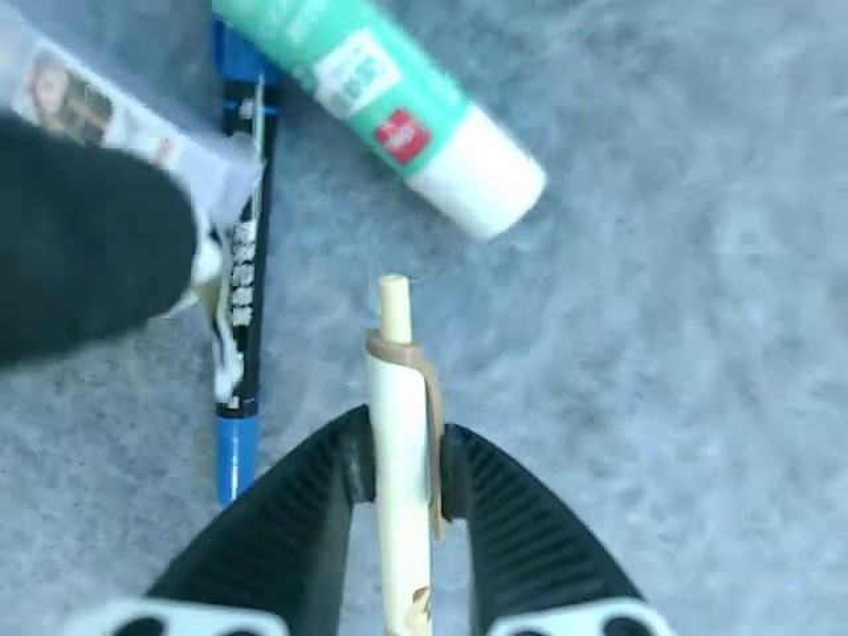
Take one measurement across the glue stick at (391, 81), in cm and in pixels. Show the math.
Physical span ≈ 1.9 cm
Endpoints: (350, 128), (421, 49)
Span in pixels = √((421 - 350)² + (128 - 49)²) = 106 px
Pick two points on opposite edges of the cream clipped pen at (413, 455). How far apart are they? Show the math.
Physical span ≈ 1.4 cm
Endpoints: (375, 458), (440, 453)
Span in pixels = √((440 - 375)² + (458 - 453)²) = 65 px
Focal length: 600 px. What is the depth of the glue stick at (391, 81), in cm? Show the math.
Distance from the camera = focal length · physical span / span in pixels = 600 · 1.9 / 106 = 10.8 cm
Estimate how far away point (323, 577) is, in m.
0.089
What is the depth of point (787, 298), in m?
0.146
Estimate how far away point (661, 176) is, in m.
0.137
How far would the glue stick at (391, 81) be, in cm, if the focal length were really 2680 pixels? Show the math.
Distance from the camera = focal length · physical span / span in pixels = 2680 · 1.9 / 106 = 48.0 cm
